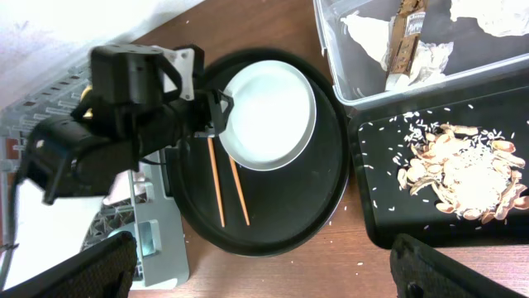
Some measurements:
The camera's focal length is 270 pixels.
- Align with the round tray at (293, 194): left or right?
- Easy: right.
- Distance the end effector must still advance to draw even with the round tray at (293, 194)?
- 0.301 m forward.
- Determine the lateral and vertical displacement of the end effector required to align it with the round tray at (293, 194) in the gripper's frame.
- The gripper should go 0.049 m right and 0.181 m down.
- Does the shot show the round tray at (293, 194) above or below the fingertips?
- In the shot, the round tray at (293, 194) is above the fingertips.
